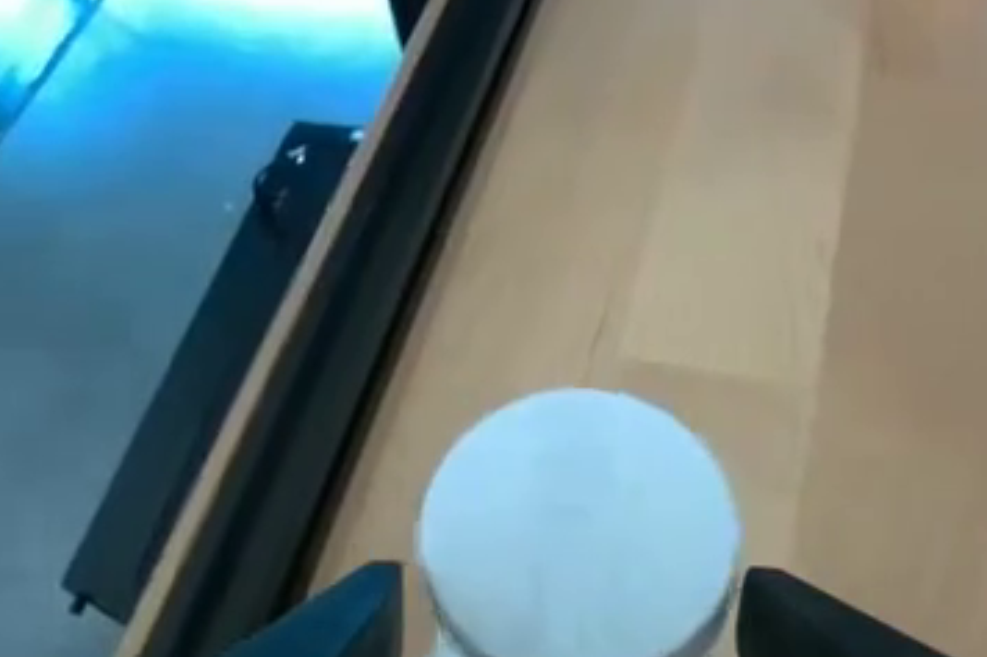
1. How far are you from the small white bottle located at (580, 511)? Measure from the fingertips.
About 0.015 m straight-line.
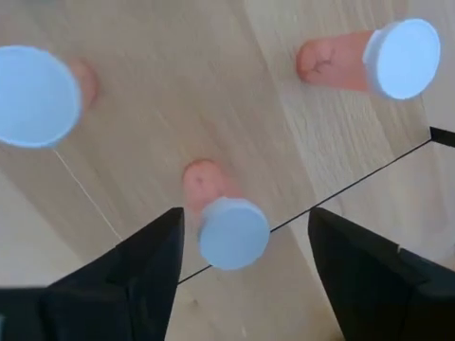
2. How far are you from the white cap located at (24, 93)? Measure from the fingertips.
About 0.078 m straight-line.
